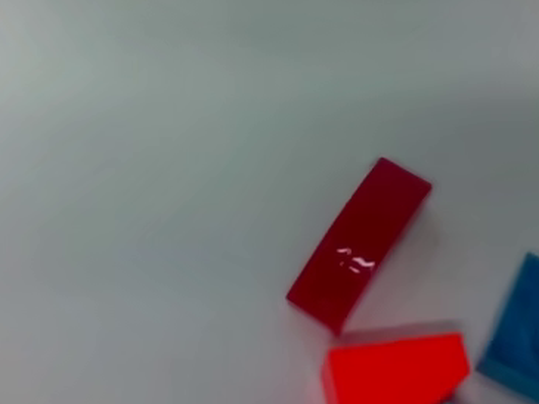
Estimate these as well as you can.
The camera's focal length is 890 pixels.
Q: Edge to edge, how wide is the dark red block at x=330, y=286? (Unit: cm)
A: 1.5 cm
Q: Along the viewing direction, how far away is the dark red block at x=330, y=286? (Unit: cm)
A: 21.9 cm
